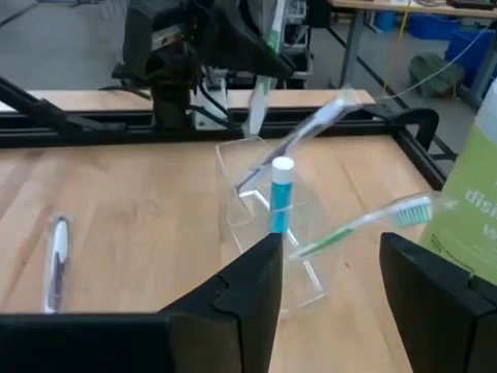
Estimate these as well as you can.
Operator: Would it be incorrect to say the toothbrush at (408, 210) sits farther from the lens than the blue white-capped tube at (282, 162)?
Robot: Yes
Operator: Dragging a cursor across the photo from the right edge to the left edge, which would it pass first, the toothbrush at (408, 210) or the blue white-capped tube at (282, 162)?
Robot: The toothbrush
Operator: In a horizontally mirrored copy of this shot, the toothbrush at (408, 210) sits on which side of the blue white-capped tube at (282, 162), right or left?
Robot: Left
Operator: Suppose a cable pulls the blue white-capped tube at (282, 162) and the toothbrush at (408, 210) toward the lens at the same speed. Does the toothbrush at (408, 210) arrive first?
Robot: Yes
